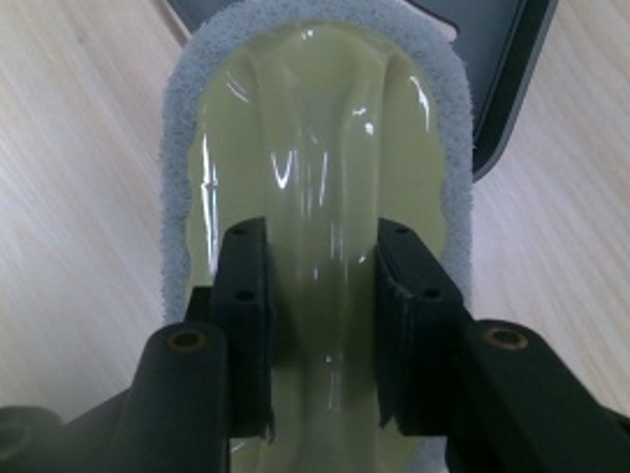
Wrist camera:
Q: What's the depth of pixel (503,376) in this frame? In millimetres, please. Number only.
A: 66
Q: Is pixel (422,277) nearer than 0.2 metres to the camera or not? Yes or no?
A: Yes
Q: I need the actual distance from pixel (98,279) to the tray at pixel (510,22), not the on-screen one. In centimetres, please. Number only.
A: 22.3
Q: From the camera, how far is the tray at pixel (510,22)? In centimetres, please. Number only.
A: 22.4
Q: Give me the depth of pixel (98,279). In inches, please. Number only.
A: 9.4
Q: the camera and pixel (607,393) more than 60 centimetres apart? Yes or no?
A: No
